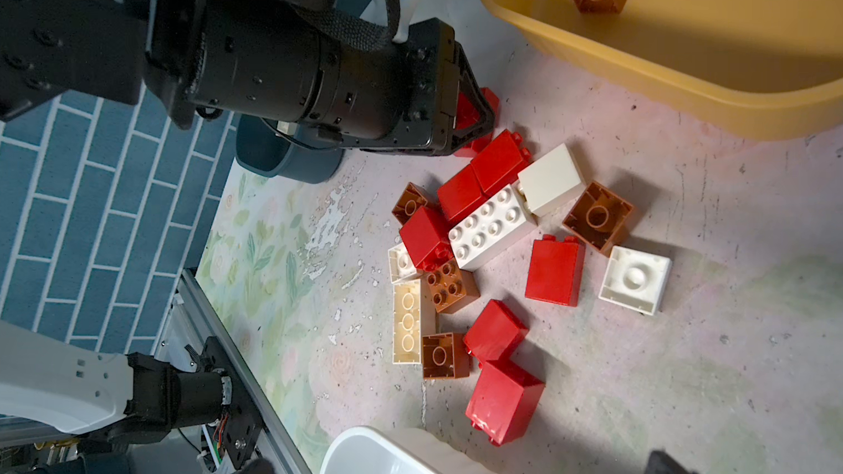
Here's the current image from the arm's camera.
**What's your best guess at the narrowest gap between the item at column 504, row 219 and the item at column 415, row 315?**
~3.5 cm.

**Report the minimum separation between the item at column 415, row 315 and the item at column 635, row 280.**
~13.4 cm.

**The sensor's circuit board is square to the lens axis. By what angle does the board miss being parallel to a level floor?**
~43°.

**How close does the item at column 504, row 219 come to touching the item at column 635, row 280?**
~5.8 cm.

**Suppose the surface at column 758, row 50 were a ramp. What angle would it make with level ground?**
~1°.

